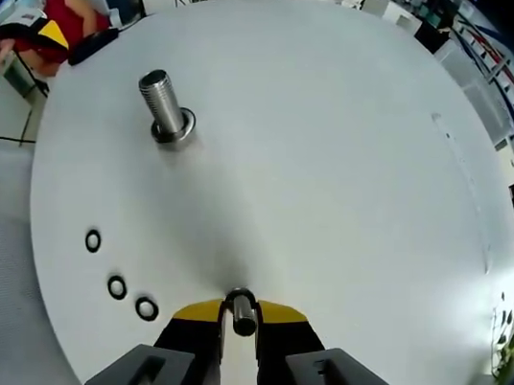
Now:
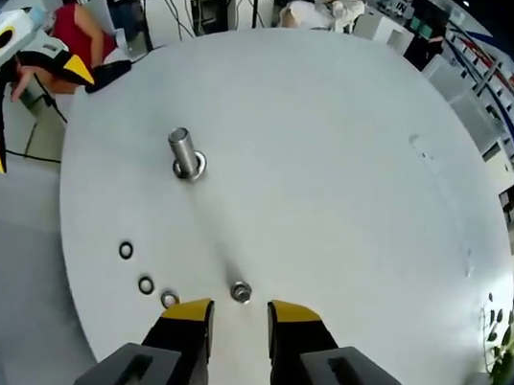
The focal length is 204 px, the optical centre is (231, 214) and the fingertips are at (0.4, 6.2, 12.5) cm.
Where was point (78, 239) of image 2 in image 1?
[46, 228]
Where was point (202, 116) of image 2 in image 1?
[194, 82]
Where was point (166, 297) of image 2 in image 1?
[142, 303]
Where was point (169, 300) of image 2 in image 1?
[145, 308]
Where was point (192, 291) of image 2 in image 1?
[175, 297]
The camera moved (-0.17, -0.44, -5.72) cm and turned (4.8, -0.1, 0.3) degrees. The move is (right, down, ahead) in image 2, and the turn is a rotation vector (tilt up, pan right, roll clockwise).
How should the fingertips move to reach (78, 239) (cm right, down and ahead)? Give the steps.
In image 1: (46, 228)
Lens distortion: too large to triangulate
Depth ≈ 20.1 cm
Right of the camera ≈ -19.3 cm
Down from the camera ≈ 3.2 cm
Offset = (right, down, depth) - fingertips = (-19.3, 3.2, 20.1) - (0.4, 6.2, 12.5) = (-19.7, -3.0, 7.6) cm
Between the fingers? no
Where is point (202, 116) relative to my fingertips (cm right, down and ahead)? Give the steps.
In image 1: (194, 82)
Lens distortion: too large to triangulate
Depth ≈ 25.2 cm
Right of the camera ≈ -3.9 cm
Down from the camera ≈ -13.3 cm
Offset = (right, down, depth) - fingertips = (-3.9, -13.3, 25.2) - (0.4, 6.2, 12.5) = (-4.3, -19.5, 12.7) cm
Between the fingers? no
